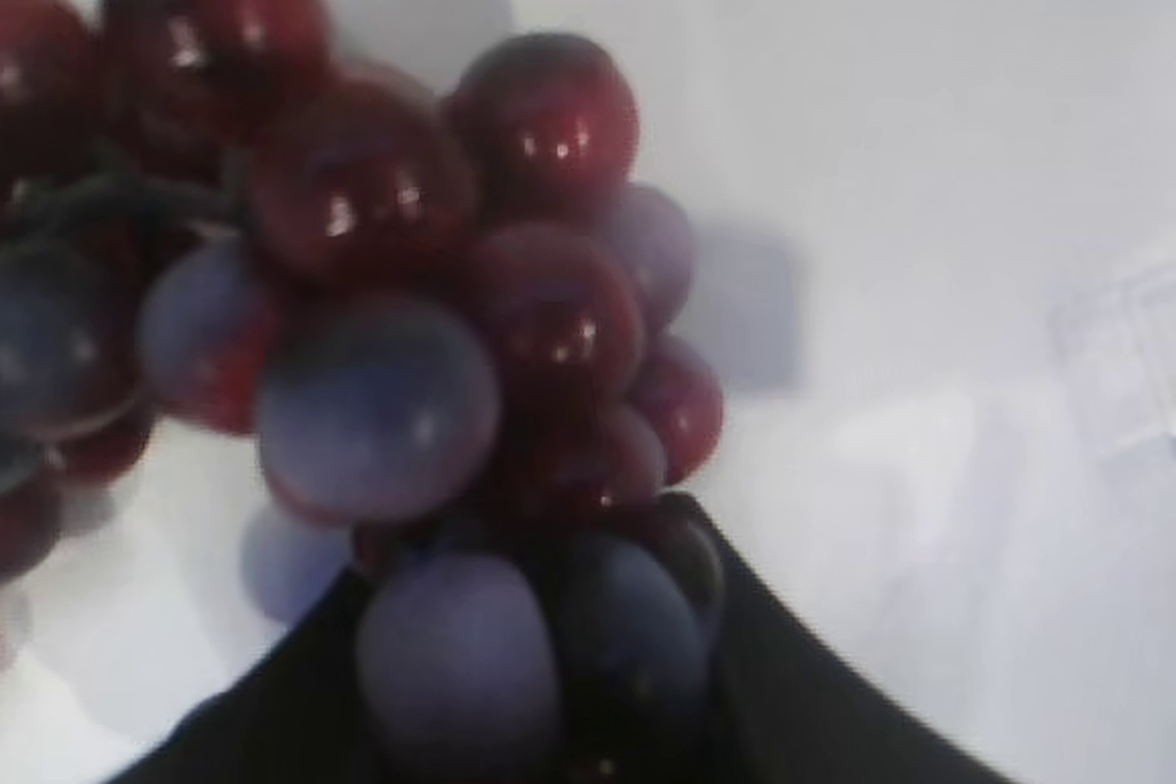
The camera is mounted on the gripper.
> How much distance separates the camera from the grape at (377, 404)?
7.4 cm or so.
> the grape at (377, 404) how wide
About 1.9 cm, judging by the image.
